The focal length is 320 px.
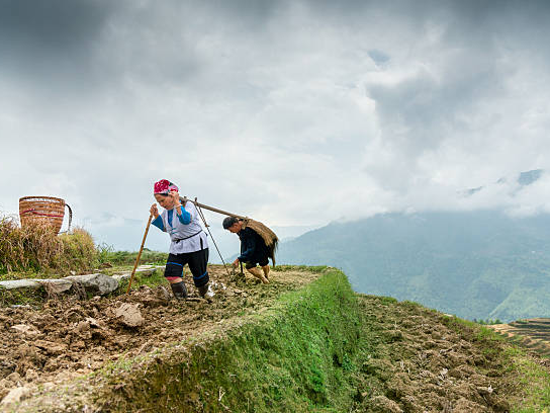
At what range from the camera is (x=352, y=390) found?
4.63m

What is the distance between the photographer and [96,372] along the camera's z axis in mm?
2361

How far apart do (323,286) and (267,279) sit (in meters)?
1.20

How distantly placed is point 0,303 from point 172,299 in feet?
6.70

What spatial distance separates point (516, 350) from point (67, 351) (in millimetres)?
7501

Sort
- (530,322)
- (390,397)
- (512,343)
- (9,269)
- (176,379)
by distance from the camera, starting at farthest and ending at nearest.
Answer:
(530,322), (512,343), (9,269), (390,397), (176,379)

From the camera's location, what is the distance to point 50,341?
305 cm

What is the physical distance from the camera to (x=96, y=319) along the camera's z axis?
12.1 feet

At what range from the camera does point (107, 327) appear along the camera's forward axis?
3.44 meters

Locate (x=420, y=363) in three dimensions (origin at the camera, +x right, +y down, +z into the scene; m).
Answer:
(2.55, 2.77, 5.61)

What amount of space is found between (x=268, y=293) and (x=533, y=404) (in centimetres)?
389

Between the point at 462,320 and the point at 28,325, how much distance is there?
8.91 meters

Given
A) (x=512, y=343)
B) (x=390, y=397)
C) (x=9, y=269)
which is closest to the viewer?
(x=390, y=397)

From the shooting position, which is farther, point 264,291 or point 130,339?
point 264,291

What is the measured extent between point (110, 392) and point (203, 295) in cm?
319

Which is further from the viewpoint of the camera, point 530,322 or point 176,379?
point 530,322

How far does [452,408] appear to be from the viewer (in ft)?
13.5

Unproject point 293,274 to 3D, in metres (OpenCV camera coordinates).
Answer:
(0.50, 1.81, 8.47)

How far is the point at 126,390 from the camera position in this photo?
83.5 inches

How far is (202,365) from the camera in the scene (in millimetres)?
2628

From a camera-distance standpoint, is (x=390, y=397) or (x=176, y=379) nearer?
(x=176, y=379)

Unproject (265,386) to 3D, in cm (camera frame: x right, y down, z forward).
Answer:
(-9, 169, 302)

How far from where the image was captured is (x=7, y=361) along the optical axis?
2587 millimetres
